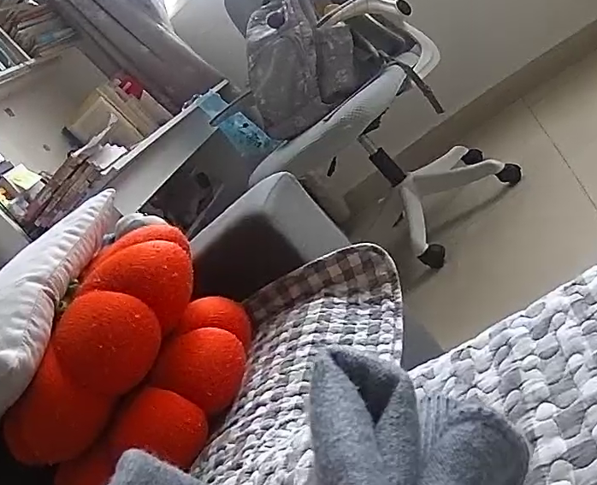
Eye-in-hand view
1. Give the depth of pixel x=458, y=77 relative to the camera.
229.7 centimetres
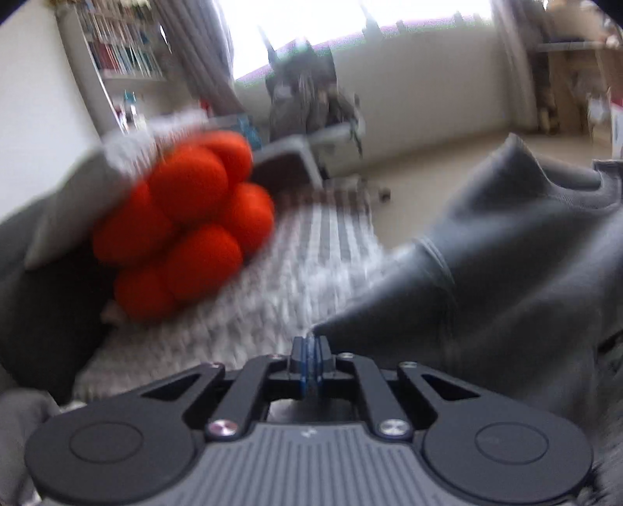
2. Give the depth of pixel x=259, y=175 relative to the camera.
65.0 centimetres
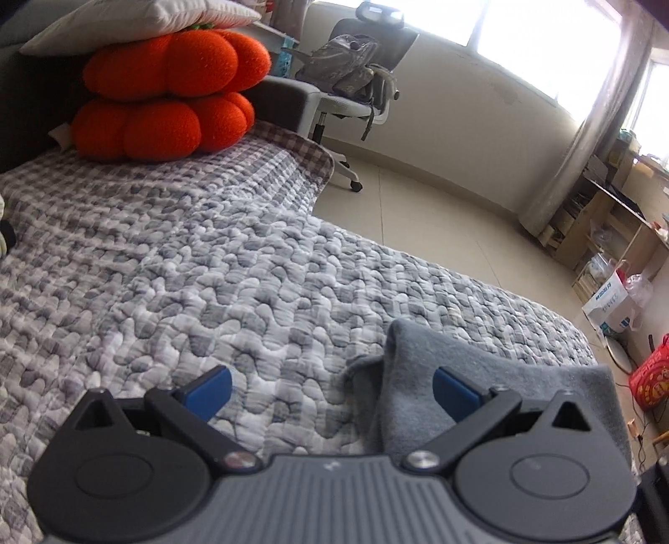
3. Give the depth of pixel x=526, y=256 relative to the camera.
177.5 centimetres
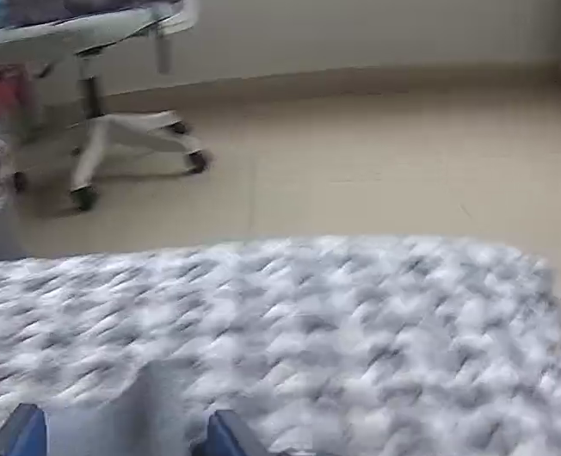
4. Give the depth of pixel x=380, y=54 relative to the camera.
229.9 centimetres
